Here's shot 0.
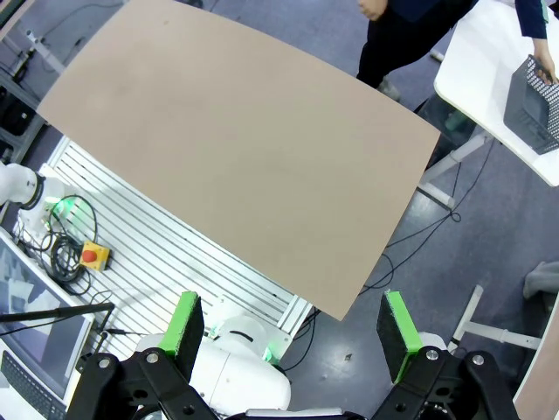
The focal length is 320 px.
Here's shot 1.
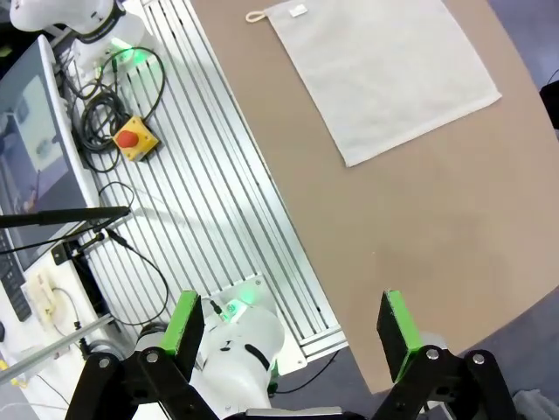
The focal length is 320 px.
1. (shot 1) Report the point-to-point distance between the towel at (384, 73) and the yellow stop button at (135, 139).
51 cm
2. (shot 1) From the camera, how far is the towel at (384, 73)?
50 cm
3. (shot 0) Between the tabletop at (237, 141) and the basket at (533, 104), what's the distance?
108 cm
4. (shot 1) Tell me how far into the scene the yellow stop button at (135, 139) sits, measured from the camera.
61 cm
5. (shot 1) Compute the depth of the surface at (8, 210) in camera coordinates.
68 cm
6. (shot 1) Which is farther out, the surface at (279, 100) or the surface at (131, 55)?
the surface at (131, 55)
